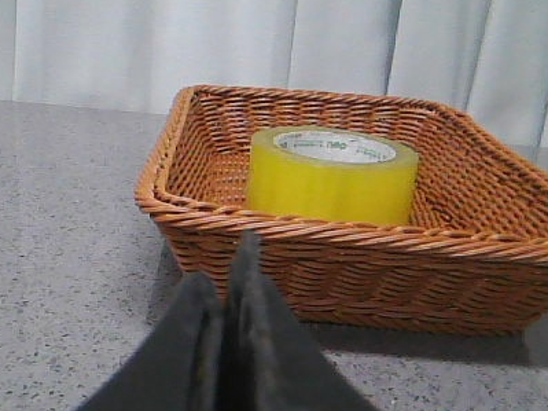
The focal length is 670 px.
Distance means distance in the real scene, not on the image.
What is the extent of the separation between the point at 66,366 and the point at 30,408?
3.1cm

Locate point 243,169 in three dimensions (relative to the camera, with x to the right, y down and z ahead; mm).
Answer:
(-26, -30, 573)

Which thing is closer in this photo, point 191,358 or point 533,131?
point 191,358

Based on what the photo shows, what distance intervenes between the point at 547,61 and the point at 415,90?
159mm

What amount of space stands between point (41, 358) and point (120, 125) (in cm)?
44.5

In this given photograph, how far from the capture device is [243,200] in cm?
49.9

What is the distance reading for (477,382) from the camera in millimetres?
320

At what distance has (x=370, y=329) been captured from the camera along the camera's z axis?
35.5 cm

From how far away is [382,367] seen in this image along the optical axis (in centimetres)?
32.4

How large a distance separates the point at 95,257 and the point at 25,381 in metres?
0.13

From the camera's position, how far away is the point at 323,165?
1.326ft

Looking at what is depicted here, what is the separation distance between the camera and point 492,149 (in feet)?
1.59

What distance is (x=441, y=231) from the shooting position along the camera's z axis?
1.018 feet

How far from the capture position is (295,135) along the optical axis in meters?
0.48

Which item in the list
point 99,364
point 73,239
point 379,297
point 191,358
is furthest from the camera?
point 73,239

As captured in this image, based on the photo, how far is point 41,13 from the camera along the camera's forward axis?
2.393ft

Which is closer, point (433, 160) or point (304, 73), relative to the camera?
point (433, 160)

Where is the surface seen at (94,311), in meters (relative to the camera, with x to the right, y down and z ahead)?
(-0.091, 0.053, 0.340)

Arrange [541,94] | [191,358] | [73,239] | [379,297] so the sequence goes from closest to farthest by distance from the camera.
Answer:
[191,358], [379,297], [73,239], [541,94]

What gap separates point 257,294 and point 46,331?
0.24 m

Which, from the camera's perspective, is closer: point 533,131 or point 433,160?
point 433,160

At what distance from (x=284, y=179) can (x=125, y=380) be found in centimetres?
33.3

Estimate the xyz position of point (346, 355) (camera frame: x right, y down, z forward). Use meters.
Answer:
(0.034, 0.071, 0.329)
